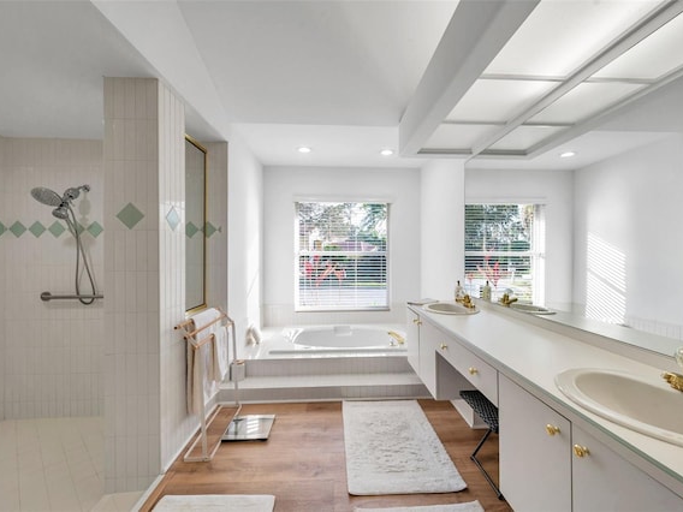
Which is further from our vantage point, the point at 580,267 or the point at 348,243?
the point at 348,243

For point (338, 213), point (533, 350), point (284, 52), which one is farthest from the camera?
point (338, 213)

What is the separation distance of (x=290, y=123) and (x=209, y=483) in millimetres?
2572

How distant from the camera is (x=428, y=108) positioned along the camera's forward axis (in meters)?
1.92

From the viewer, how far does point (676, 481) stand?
22.9 inches

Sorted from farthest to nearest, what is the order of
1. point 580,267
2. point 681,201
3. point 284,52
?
point 284,52, point 580,267, point 681,201

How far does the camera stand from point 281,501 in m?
1.65

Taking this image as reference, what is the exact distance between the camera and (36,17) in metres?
1.31

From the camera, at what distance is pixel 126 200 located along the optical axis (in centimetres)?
173

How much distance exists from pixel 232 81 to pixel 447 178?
6.78 ft

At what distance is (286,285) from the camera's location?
161 inches

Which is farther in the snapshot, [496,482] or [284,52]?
[284,52]

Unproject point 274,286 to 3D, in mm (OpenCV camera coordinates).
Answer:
(-853, 395, 4077)

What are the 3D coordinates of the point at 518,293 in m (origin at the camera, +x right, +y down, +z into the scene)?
(1.23, 0.26, 2.15)

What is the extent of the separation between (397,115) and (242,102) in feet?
4.10

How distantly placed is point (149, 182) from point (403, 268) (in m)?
3.08

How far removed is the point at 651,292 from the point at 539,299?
743 mm

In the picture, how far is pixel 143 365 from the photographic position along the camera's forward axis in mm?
1739

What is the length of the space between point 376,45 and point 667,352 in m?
2.21

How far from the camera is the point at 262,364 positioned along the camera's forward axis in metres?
2.90

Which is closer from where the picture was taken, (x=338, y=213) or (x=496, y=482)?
(x=496, y=482)

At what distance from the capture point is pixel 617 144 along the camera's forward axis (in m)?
1.37

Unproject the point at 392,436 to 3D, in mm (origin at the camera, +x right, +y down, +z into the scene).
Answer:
(356, 1250, 2163)
